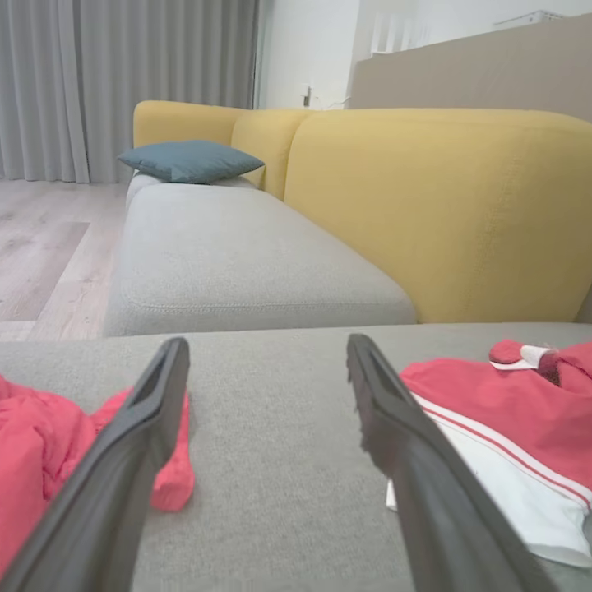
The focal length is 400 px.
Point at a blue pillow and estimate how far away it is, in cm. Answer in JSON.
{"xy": [194, 161], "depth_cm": 165.0}
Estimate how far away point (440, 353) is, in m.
0.48
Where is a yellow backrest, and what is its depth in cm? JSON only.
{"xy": [468, 196], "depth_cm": 69.4}
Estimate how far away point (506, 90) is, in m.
0.98
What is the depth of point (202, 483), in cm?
27.5
